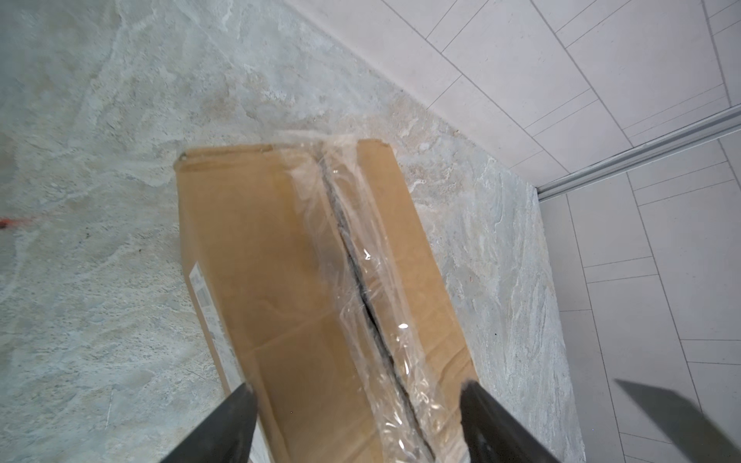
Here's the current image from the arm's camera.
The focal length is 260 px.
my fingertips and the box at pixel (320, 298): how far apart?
Approximately 4.2 centimetres
